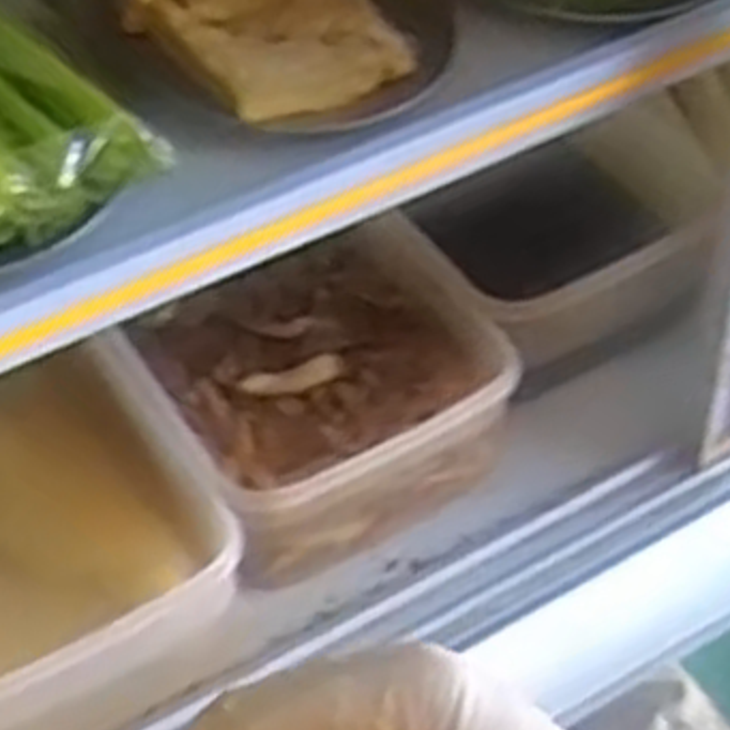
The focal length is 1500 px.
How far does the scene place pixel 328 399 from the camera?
74.9cm

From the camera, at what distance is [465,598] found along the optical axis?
2.434 ft

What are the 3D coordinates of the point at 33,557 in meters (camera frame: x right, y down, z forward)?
(-0.159, 0.092, 0.718)

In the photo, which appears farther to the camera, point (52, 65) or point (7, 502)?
point (7, 502)

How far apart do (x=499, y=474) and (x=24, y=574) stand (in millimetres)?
247

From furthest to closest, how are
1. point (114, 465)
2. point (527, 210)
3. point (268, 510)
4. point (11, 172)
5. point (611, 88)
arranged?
point (527, 210) → point (114, 465) → point (268, 510) → point (611, 88) → point (11, 172)

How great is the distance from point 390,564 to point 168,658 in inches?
4.98

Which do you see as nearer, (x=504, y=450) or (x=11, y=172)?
(x=11, y=172)

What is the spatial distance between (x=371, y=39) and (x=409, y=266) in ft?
0.629

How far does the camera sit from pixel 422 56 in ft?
2.065

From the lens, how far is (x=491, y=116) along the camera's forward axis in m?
0.581

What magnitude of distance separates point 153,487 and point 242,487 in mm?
57

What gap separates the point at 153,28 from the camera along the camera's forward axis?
0.636m

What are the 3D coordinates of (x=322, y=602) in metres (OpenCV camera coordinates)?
(-0.021, 0.115, 0.736)

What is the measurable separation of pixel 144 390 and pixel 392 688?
1.338ft

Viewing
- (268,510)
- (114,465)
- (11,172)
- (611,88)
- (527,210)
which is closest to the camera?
(11,172)

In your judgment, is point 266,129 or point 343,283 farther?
point 343,283

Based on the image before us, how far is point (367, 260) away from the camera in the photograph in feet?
2.674

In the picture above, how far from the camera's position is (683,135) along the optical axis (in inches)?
33.94

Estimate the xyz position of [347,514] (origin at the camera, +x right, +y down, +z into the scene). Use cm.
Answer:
(-0.8, 7.0, 70.5)

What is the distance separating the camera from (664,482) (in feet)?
2.542

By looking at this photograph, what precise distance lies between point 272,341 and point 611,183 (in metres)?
0.245

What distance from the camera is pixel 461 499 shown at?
77.6 centimetres
